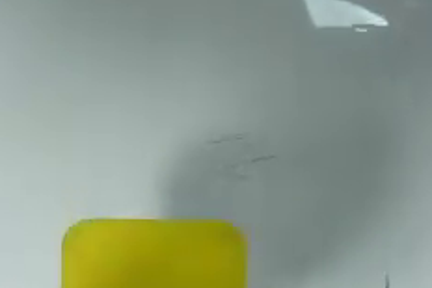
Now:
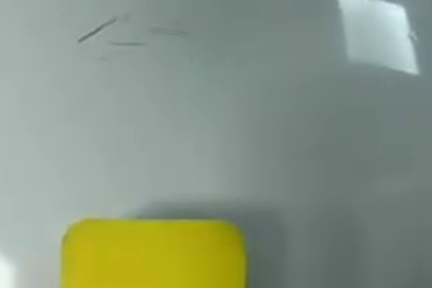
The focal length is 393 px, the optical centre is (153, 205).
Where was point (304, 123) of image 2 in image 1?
out of view
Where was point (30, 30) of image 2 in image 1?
out of view
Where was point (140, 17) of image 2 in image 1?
out of view
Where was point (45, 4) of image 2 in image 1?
out of view
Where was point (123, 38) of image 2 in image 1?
out of view
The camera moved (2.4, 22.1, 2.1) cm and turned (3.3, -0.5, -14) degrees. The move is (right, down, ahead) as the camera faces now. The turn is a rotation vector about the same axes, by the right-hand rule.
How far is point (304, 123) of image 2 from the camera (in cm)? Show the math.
In image 1: out of view, so can't triangulate
Estimated depth: about 14.1 cm
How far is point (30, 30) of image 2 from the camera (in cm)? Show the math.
In image 1: out of view, so can't triangulate
Estimated depth: about 14.5 cm
